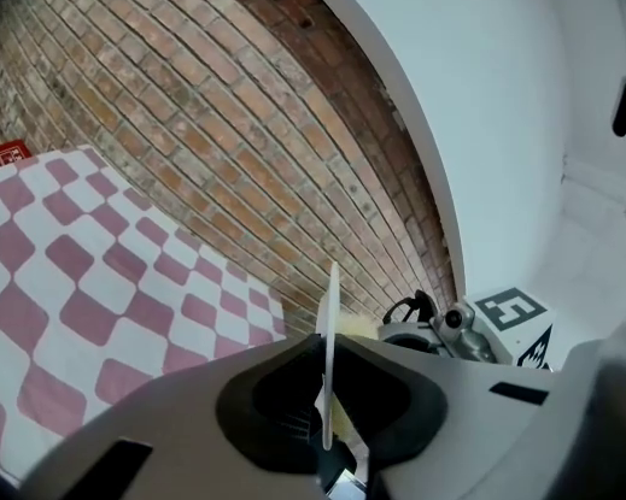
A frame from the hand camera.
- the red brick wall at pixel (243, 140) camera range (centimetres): 40
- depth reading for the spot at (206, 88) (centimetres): 31
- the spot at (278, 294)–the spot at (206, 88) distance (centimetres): 67
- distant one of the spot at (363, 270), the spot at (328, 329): spot at (363, 270)
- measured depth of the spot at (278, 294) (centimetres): 68
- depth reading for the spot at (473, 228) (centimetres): 57
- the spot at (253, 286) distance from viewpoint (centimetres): 59
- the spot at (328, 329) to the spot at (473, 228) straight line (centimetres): 79
